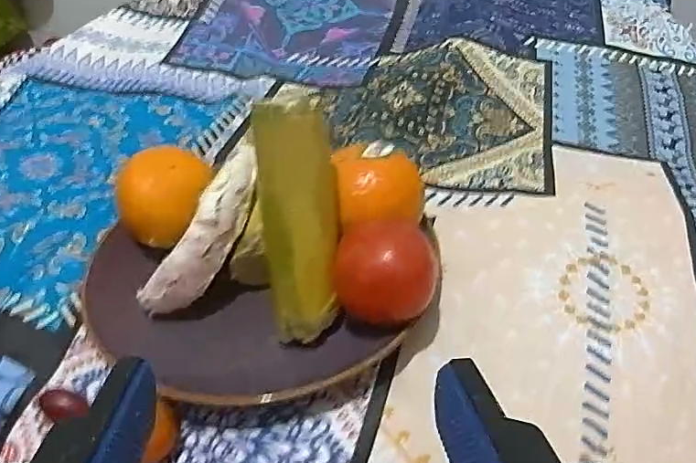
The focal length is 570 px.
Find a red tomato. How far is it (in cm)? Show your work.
Location: (387, 268)
Opposite edges: (333, 272), (438, 272)
Size in pixels = 438 − 333 = 105 px
Physical size ≈ 4.8 cm
Depth = focal length × physical size ÷ size in pixels = 570 × 4.8 ÷ 105 = 26.1 cm
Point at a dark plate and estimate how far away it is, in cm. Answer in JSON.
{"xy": [219, 352], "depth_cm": 27.7}
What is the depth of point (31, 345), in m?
0.29
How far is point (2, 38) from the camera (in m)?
1.49
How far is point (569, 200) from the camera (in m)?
0.33
